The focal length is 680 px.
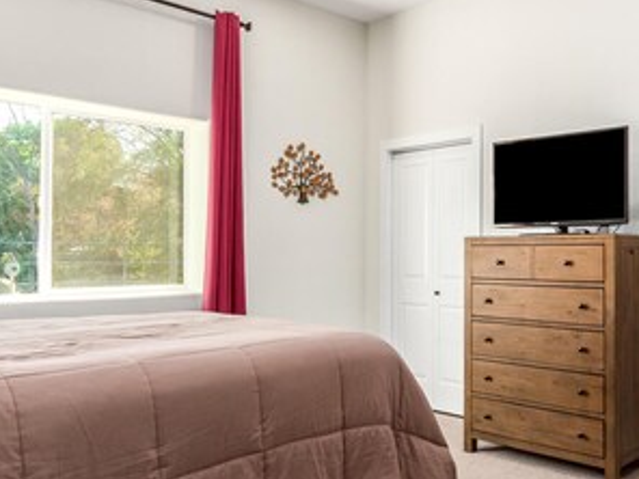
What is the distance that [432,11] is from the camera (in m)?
4.94

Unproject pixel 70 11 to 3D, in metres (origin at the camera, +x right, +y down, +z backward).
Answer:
(-1.30, -1.23, -4.14)

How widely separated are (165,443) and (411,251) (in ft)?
11.9

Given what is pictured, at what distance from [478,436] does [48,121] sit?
304 centimetres

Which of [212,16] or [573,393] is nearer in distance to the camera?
[573,393]

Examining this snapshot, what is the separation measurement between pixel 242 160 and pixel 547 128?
2014 millimetres

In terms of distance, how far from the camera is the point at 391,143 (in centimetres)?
523

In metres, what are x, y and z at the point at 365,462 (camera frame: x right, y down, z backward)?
(0.14, 0.67, -2.03)

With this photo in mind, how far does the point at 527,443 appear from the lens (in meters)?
3.56

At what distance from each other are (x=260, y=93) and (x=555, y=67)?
6.60 feet

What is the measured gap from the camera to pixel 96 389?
5.39ft

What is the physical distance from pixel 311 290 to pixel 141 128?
1556 millimetres

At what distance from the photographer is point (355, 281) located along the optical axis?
539 cm

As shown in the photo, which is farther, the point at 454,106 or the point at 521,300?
the point at 454,106

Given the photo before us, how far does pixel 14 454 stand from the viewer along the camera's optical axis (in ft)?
4.91

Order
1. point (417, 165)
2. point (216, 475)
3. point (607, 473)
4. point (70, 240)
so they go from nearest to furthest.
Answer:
point (216, 475)
point (607, 473)
point (70, 240)
point (417, 165)

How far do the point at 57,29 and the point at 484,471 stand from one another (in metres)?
3.30

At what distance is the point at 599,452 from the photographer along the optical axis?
3.19 meters

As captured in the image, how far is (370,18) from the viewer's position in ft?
17.7

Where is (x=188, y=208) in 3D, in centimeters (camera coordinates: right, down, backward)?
(-81, -20, -476)

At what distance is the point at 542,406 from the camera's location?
3.48 meters

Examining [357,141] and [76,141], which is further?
[357,141]

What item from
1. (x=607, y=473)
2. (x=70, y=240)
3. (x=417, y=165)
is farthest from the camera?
(x=417, y=165)
